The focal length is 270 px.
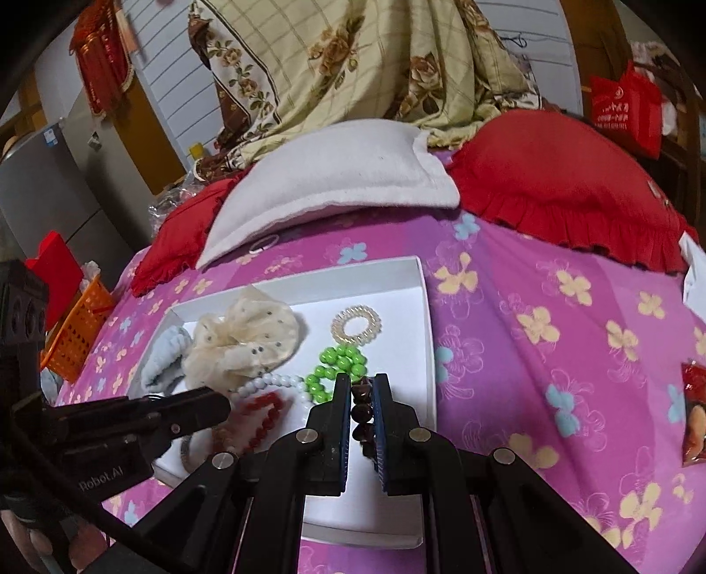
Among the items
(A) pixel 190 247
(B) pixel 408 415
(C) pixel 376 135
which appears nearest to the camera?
(B) pixel 408 415

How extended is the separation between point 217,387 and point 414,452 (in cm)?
19.1

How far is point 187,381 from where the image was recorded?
0.716 ft

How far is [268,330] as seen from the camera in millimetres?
227

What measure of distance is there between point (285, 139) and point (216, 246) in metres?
0.49

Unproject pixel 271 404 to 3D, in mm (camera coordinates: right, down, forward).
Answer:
(-68, 73, 203)

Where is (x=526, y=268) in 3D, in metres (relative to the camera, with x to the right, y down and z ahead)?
(0.157, -0.042, 0.212)

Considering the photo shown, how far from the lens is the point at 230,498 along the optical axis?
0.06 meters

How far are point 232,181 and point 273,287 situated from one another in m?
0.32

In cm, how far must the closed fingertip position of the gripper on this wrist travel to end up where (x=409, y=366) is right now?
7.4

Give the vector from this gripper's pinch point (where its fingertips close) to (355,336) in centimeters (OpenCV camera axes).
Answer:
(-0.1, -1.8, 9.4)

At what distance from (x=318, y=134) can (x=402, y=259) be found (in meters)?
0.30

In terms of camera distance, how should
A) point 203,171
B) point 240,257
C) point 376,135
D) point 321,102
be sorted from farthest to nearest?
point 203,171 → point 321,102 → point 240,257 → point 376,135

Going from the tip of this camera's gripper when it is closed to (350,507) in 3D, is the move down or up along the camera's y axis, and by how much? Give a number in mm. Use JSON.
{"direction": "down", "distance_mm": 83}

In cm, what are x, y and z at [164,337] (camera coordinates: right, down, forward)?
(-21.3, 2.7, 24.9)

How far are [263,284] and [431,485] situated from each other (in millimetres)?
249

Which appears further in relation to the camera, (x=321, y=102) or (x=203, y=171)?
(x=203, y=171)

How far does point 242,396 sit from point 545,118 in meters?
0.51

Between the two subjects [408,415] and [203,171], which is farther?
[203,171]

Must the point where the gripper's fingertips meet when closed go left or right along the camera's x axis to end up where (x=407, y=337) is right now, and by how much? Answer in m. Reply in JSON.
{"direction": "right", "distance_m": 0.040}

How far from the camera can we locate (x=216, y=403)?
0.13 metres

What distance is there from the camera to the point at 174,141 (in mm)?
885

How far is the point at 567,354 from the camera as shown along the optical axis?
151 millimetres

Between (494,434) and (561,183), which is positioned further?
(561,183)

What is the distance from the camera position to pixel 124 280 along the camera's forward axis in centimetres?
60.2

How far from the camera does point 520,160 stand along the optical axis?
24.2 cm

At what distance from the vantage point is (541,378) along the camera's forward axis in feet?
0.46
